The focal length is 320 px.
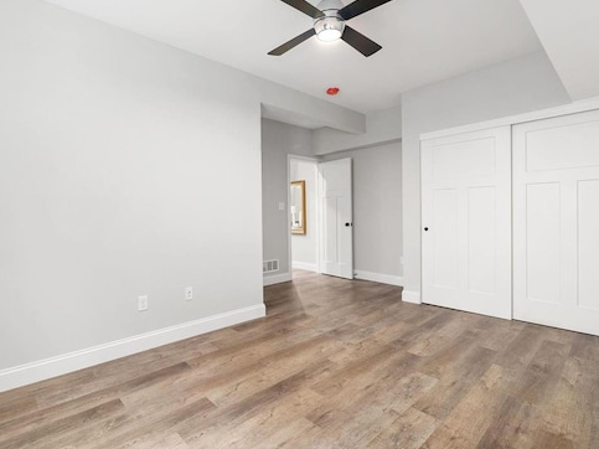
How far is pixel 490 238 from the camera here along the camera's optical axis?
3.60 meters

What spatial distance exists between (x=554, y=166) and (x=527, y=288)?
1.22 meters

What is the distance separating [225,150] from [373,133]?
266 centimetres

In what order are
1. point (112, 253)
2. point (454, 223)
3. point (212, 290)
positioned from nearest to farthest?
point (112, 253) → point (212, 290) → point (454, 223)

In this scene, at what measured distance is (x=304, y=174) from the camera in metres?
6.45

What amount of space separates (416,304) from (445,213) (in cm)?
116

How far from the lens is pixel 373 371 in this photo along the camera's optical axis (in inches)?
93.8

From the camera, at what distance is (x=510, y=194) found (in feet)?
11.4

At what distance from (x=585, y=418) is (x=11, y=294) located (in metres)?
3.58

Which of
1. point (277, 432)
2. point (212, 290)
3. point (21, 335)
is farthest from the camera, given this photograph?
point (212, 290)

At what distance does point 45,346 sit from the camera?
7.25ft

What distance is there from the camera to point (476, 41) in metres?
2.93

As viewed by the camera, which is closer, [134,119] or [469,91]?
[134,119]

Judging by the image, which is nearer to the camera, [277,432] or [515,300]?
[277,432]

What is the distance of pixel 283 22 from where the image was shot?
2.52 m

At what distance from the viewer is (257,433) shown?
1.72 meters

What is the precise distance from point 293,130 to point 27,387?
4.66 m

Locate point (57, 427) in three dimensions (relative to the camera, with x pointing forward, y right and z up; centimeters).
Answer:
(173, -135, -112)

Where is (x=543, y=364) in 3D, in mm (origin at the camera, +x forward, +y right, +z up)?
(2544, 1817, -1040)

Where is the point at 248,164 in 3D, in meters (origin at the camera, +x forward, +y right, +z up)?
(3.48, -0.57, 0.67)

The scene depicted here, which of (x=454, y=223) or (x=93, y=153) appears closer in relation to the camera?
(x=93, y=153)

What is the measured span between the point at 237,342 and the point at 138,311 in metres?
0.90

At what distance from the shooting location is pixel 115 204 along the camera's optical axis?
8.31ft
